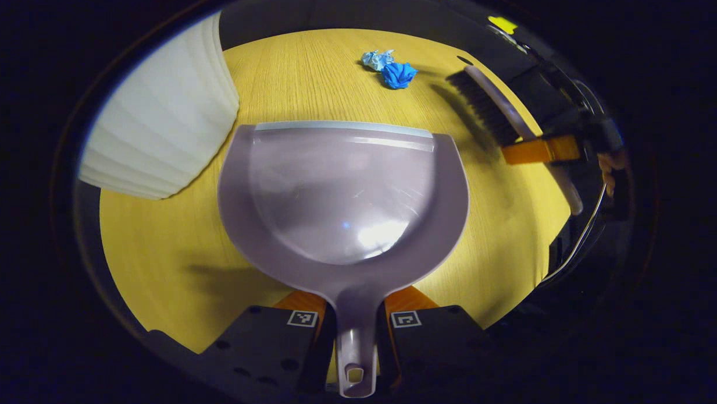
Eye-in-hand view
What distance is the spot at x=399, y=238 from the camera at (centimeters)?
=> ~14.8 cm
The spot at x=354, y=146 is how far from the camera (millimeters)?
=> ~158 mm
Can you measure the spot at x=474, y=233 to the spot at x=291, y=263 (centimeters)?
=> ~19.2 cm
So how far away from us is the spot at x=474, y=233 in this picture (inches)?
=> ~7.1 in
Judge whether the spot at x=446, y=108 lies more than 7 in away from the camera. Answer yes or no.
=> yes
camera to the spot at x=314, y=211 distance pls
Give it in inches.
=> ~5.7 in
